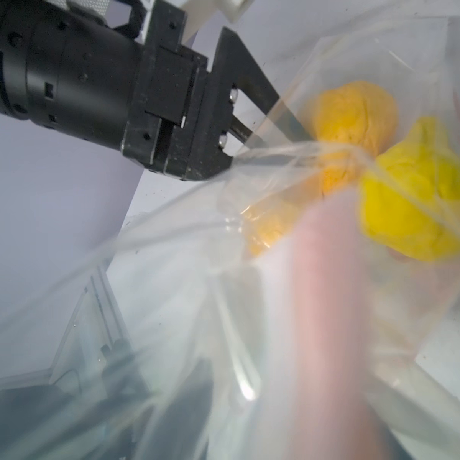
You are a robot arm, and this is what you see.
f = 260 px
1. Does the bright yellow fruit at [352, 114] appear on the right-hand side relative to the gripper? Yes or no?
yes
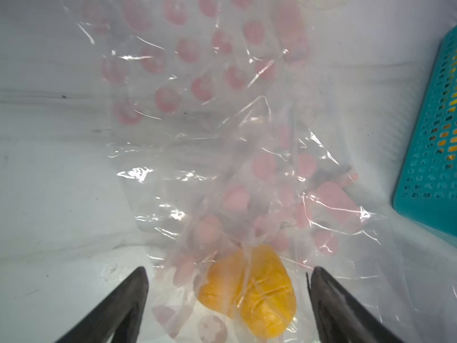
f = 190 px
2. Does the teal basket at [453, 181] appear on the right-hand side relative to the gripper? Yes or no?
yes
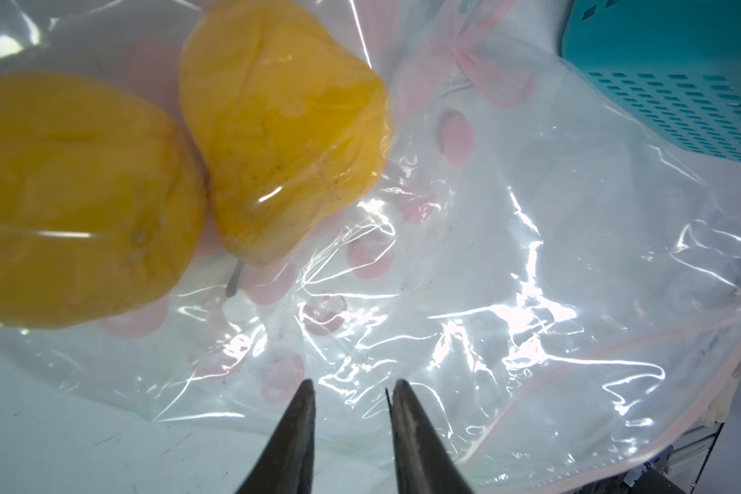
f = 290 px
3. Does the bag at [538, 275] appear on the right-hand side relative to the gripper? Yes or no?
yes
